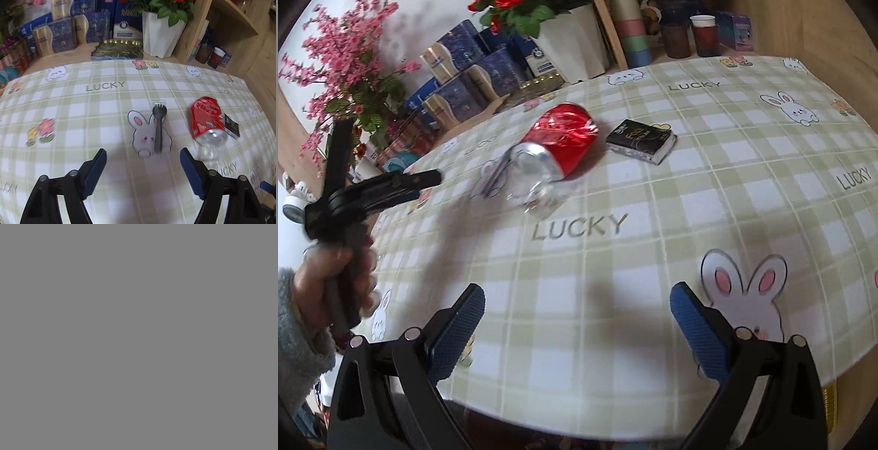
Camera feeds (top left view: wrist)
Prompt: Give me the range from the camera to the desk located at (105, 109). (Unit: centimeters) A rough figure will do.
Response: 22 cm

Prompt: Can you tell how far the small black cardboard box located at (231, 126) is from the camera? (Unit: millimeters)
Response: 221 mm

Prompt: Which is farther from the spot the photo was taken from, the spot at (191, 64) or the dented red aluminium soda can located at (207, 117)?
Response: the spot at (191, 64)

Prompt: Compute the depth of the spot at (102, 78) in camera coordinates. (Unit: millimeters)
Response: 278 mm

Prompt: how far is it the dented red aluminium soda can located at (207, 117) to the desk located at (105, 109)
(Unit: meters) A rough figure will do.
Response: 0.20 m

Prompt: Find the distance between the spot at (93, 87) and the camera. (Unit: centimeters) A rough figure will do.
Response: 26 cm

